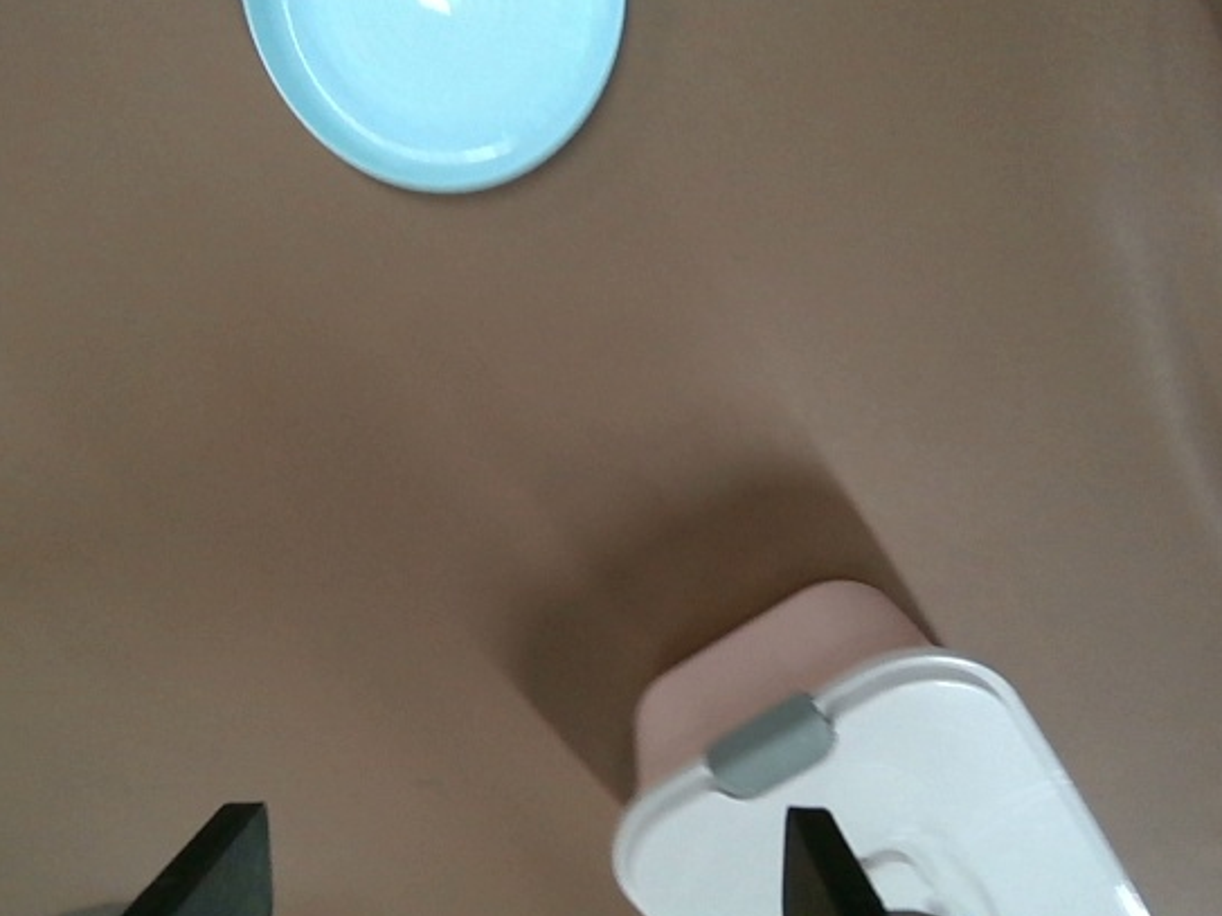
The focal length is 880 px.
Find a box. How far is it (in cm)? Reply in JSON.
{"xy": [980, 764], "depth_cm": 46.0}
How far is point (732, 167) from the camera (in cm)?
47.6
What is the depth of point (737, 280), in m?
0.501
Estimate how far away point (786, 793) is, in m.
0.461
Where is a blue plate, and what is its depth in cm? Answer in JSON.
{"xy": [433, 66], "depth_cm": 44.4}
